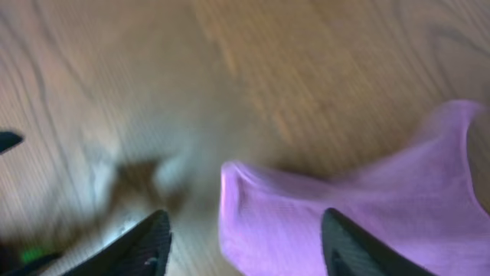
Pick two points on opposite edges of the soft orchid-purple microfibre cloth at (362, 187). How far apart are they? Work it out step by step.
Real size ≈ 29.6 cm
Endpoints: (221, 188), (471, 187)
Size in pixels = √((471 - 221)² + (188 - 187)²) = 250 px
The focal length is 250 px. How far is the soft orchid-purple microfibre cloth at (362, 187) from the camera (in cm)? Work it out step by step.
Distance from the camera = focal length × real size / size in pixels = 250 × 29.6 / 250 = 29.6 cm
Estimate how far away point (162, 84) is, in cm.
34.3
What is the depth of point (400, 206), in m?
0.291
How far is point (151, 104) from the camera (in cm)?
34.0
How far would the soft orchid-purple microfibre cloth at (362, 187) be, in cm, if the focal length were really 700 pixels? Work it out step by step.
Distance from the camera = focal length × real size / size in pixels = 700 × 29.6 / 250 = 82.9 cm
